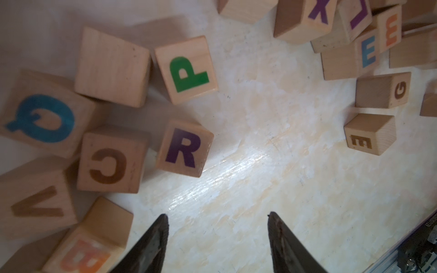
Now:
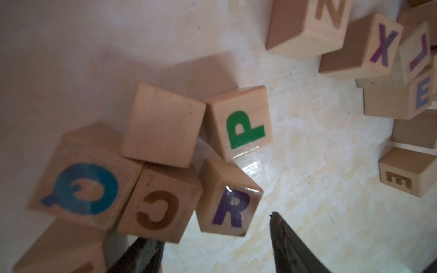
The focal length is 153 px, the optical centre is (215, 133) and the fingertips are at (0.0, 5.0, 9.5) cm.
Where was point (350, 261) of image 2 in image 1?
[324, 224]
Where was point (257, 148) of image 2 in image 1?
[204, 93]
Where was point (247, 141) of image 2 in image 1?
[191, 86]
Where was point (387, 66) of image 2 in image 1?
[327, 23]
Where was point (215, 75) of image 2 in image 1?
[170, 36]
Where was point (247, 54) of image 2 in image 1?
[200, 18]
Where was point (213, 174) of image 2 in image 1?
[167, 120]
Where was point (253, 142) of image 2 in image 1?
[198, 87]
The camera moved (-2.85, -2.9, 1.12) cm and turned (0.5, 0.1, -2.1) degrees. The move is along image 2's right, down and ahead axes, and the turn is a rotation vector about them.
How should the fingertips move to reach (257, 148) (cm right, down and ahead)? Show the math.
Same point in image 1: (204, 93)
Lens distortion: small
Without the rotation = (204, 93) rotated by (-0.5, -0.1, 2.1) degrees = (205, 94)
Disparity in y = 94 - 148 = -54 px
Pixels from centre = 94 - 133 = -39 px
Depth = (focal length * move down - pixels from centre * move ahead) / disparity = (153 * (-2.9) - (-39) * 1.12) / (-54) = (-443.7 - (-43.68)) / (-54) = -400.02 / (-54) = 7.4 cm
Right of the camera = (x - centre x) * depth / focal length = (257 - 215) * 7.4 / 153 = 2.0 cm
Down from the camera = (y - centre y) * depth / focal length = (148 - 133) * 7.4 / 153 = 0.7 cm
From the fingertips = (right, down, depth) - fingertips = (2.0, 0.7, 7.4) - (0.0, 5.0, 9.5) = (2.0, -4.3, -2.1) cm
Between the fingers? no
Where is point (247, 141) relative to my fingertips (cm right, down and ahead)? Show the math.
Same point in image 1: (191, 86)
Lens distortion: small
Without the rotation = (191, 86) rotated by (-0.5, -0.1, 2.1) degrees = (193, 87)
Disparity in x = 193 - 247 = -54 px
Pixels from centre = 193 - 215 = -22 px
Depth = (focal length * move right - pixels from centre * move ahead) / disparity = (153 * (-2.85) - (-22) * 1.12) / (-54) = (-436.05 - (-24.64)) / (-54) = -411.41 / (-54) = 7.6 cm
Right of the camera = (x - centre x) * depth / focal length = (247 - 215) * 7.6 / 153 = 1.6 cm
Down from the camera = (y - centre y) * depth / focal length = (141 - 133) * 7.6 / 153 = 0.4 cm
From the fingertips = (right, down, depth) - fingertips = (1.6, 0.4, 7.6) - (0.0, 5.0, 9.5) = (1.6, -4.6, -1.9) cm
Between the fingers? no
